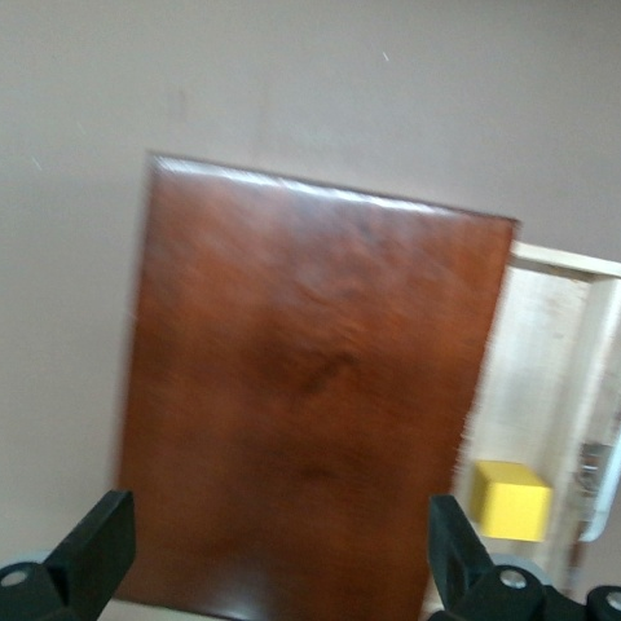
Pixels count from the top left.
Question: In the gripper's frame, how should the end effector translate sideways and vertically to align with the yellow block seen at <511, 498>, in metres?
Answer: Right 0.173 metres; down 0.109 metres.

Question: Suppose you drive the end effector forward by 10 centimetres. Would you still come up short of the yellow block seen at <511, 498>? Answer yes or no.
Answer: Yes.

